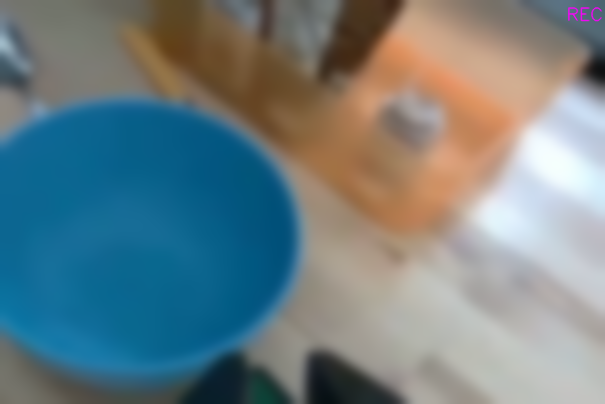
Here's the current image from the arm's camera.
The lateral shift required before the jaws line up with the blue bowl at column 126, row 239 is 6.8 cm left.
